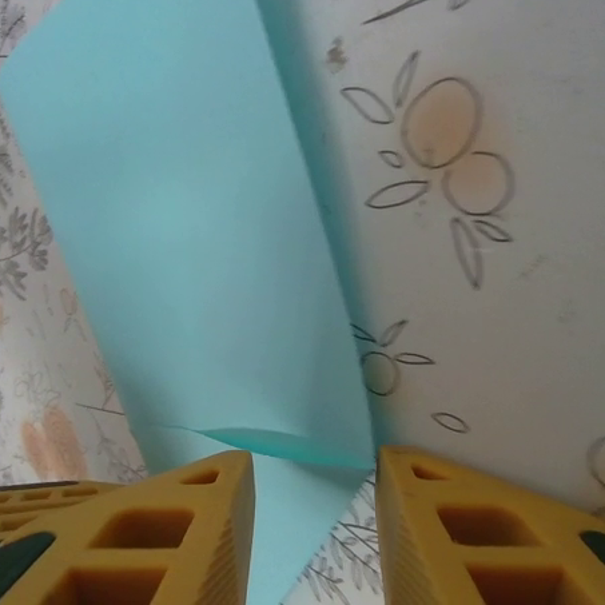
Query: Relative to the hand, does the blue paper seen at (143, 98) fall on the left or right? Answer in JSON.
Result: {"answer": "left"}
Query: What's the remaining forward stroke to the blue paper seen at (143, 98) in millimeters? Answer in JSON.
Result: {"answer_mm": 57}
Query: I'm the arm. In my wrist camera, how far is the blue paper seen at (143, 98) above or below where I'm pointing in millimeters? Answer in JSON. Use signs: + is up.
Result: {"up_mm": 57}
